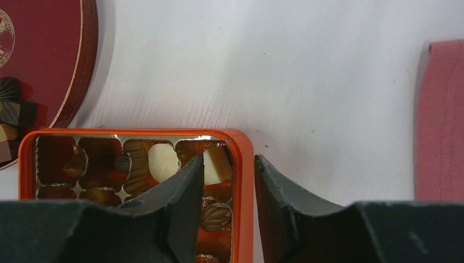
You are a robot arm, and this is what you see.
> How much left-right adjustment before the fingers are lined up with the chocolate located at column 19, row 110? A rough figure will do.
22 centimeters left, more or less.
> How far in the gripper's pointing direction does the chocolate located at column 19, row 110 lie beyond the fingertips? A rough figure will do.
9 centimeters more.
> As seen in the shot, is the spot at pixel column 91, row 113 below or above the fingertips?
The spot at pixel column 91, row 113 appears above the fingertips in the shot.
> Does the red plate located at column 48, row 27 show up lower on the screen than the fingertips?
No.
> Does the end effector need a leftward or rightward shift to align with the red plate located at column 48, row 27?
Left!
